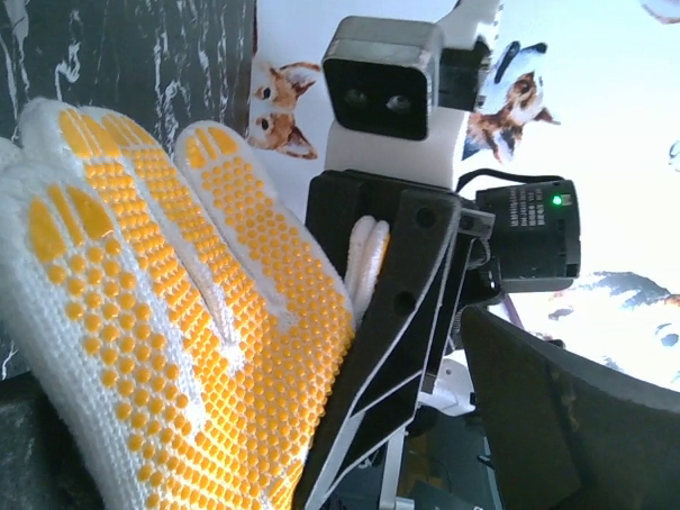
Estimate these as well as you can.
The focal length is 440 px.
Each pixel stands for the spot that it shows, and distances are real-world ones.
The distance separating the spot at (580,397) and the spot at (546,1) is roughly 69 centimeters.
Of the spot at (289,406) and the spot at (346,256), the one farther from the camera is the spot at (346,256).
Measured from the camera, the spot at (306,373) is 14 centimeters away.
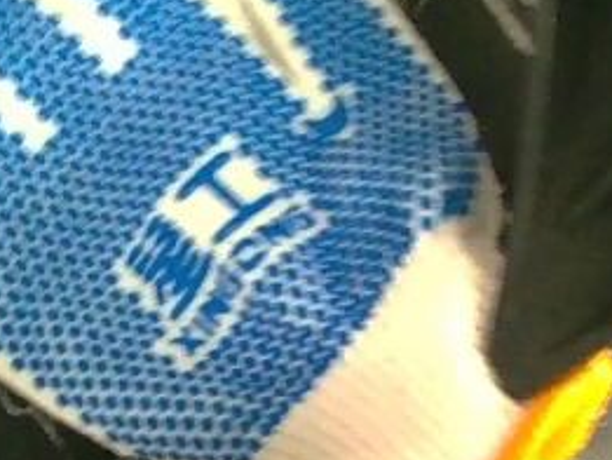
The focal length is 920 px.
The distance separating the spot at (425,369) and the spot at (69,451) is roughly 9 centimeters.
Of the spot at (592,34) and the spot at (425,369), the one farther from the camera is the spot at (425,369).
Measured from the camera, the spot at (273,299) is 21 centimeters away.
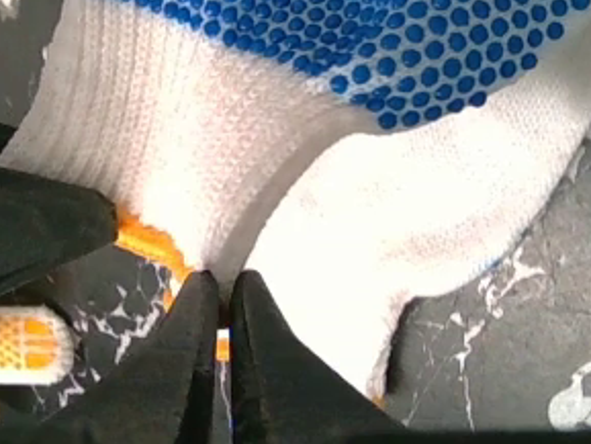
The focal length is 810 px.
The distance separating the spot at (393,238) and the spot at (422,312) is roughly 3 centimeters.
Of the spot at (125,258) and the spot at (393,326), the one farther from the camera is the spot at (125,258).
Measured from the camera, the spot at (146,428) is 8 centimeters away.
